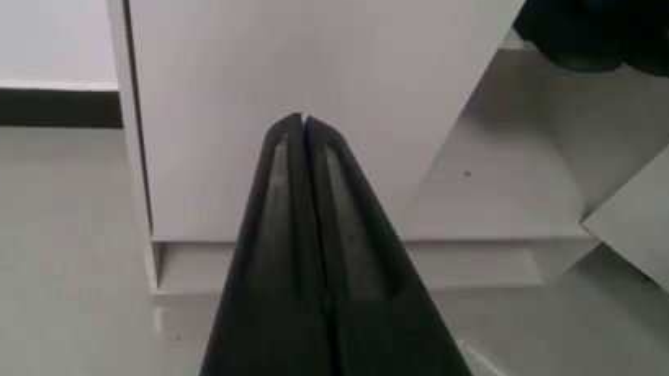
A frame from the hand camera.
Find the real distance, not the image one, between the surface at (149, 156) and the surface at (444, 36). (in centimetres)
~18.5 centimetres
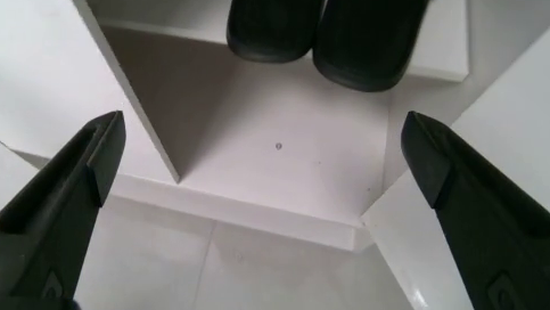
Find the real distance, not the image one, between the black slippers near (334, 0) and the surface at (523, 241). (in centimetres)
~19.2 centimetres
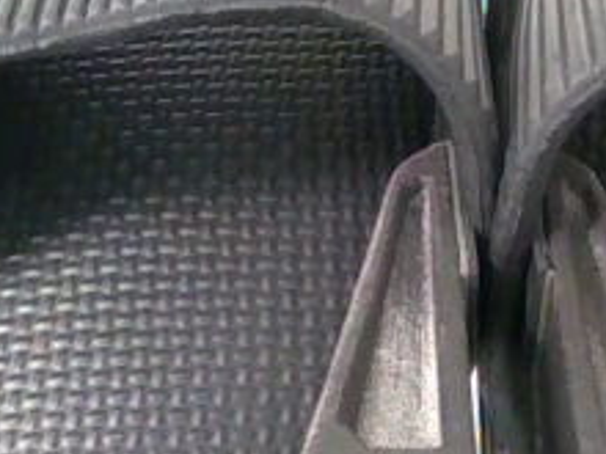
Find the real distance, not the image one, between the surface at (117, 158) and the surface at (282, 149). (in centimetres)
~2.5 centimetres
